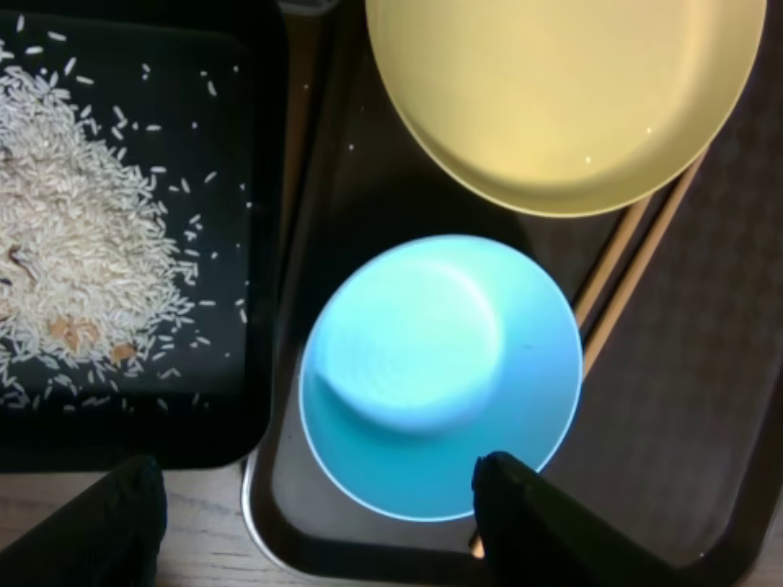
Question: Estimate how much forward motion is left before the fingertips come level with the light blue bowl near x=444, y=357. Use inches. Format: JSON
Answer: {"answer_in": 5.9}

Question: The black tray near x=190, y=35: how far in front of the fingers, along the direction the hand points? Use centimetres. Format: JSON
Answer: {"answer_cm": 17.3}

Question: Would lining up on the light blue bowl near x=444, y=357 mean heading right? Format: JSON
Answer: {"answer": true}

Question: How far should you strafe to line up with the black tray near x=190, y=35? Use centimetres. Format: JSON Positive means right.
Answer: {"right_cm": -5.2}

